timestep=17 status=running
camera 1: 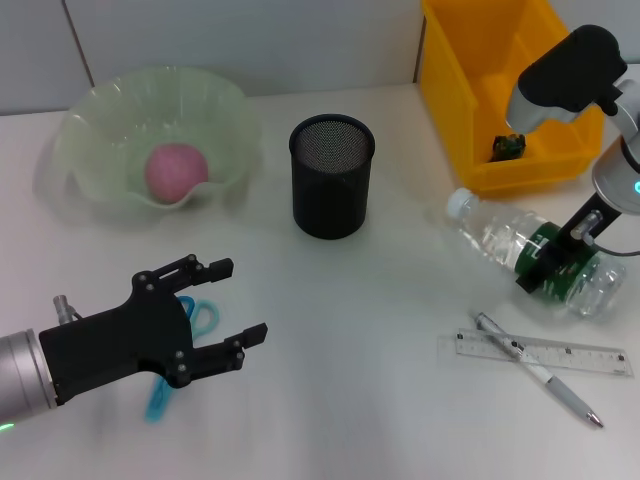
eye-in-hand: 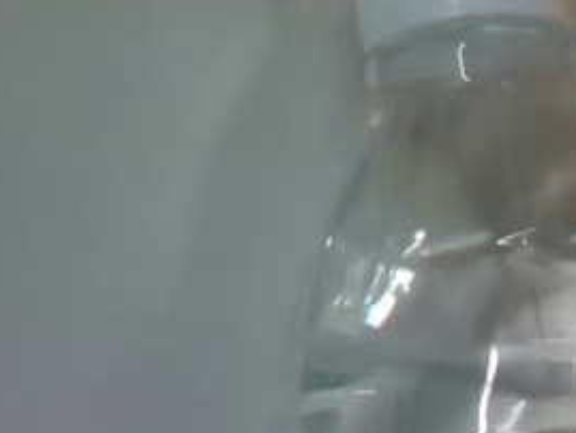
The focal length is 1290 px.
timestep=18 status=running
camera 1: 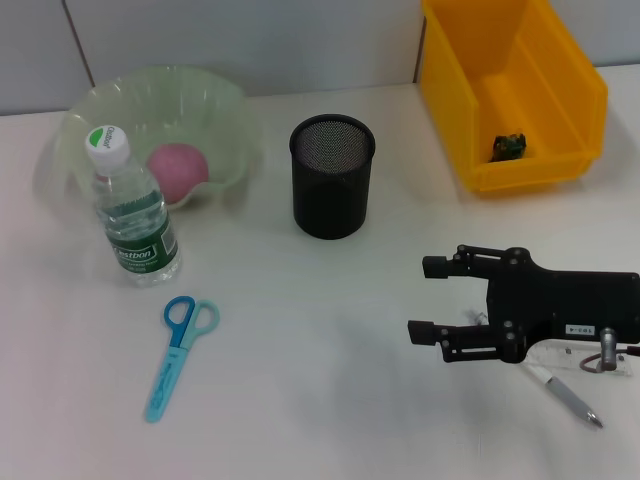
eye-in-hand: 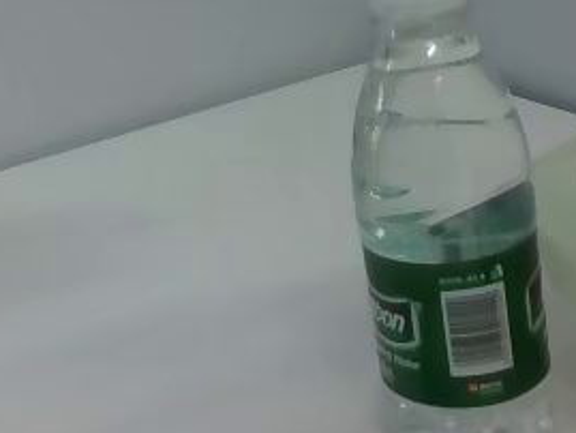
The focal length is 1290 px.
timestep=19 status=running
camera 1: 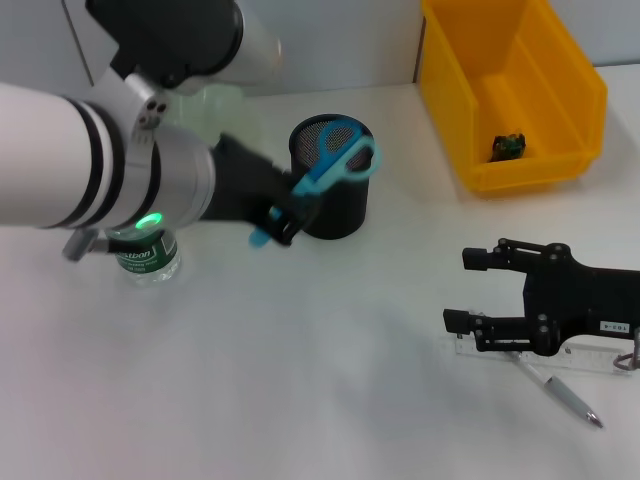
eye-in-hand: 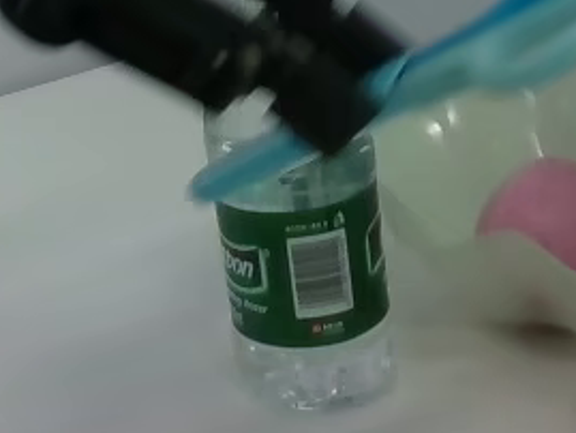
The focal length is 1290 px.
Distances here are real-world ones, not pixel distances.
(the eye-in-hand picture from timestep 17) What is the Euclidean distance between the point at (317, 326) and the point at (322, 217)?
roughly 1.8 cm
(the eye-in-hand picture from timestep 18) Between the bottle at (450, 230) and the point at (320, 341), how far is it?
roughly 15.3 cm
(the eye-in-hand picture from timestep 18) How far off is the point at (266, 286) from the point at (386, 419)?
roughly 14.6 cm
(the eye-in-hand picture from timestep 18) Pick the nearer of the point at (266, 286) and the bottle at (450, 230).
the bottle at (450, 230)
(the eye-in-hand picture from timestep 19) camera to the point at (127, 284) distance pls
roughly 60.0 cm
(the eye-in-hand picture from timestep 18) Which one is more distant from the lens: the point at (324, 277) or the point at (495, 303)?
the point at (324, 277)
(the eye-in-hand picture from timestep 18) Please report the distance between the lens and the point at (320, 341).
roughly 56.9 cm
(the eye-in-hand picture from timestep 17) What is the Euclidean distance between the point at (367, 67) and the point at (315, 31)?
roughly 1.1 cm
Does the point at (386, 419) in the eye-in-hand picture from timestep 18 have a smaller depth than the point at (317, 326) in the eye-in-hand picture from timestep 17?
no
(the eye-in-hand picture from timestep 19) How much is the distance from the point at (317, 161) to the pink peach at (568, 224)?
roughly 10.2 cm
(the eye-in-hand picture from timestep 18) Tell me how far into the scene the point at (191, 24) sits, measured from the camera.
roughly 90.3 cm
